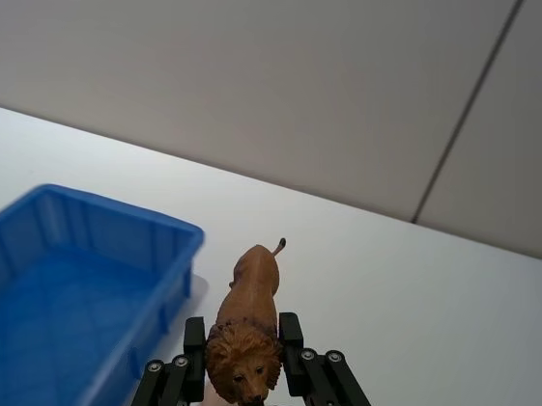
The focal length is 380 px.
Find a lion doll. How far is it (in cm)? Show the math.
Pixel: (250, 290)
Opposite edges: (214, 323), (276, 324)
Size in the image = √((276 − 214)² + (324 − 323)²) = 62 px
Actual size ≈ 2.6 cm
Distance from the camera = focal length × actual size / size in the image = 380 × 2.6 / 62 = 15.9 cm
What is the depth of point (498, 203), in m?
0.460
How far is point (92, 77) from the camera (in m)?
0.591
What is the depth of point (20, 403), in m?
0.284
